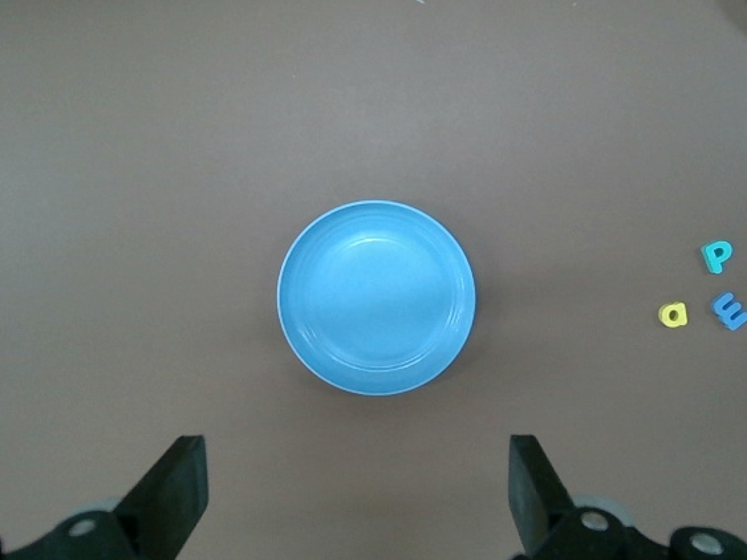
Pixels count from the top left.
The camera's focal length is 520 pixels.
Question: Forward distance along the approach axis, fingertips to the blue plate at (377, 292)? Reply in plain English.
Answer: The fingertips would draw even with the blue plate at (377, 292) after a forward move of 367 mm.

